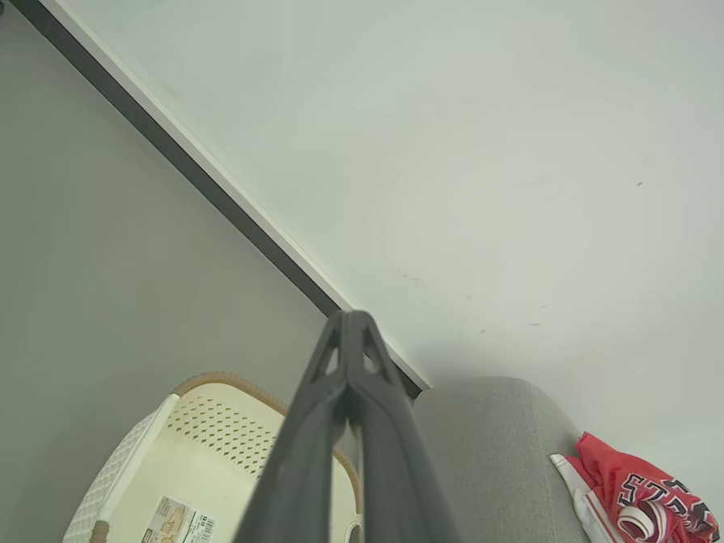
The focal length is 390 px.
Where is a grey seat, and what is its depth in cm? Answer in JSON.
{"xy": [493, 424], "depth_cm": 63.4}
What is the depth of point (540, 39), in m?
0.479
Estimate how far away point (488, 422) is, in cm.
64.0
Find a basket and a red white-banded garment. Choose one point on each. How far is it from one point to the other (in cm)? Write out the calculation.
Basket: at (153, 526), depth ≈ 44.9 cm
Red white-banded garment: at (648, 523), depth ≈ 45.4 cm
Difference across the image ≈ 59.2 cm
Depth difference = 45.4 − 44.9 = 0.5 cm
Straight-line distance = √(difference across the image² + depth difference²) = √(59.2² + 0.5²) = 59.2 cm
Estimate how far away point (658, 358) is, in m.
0.752
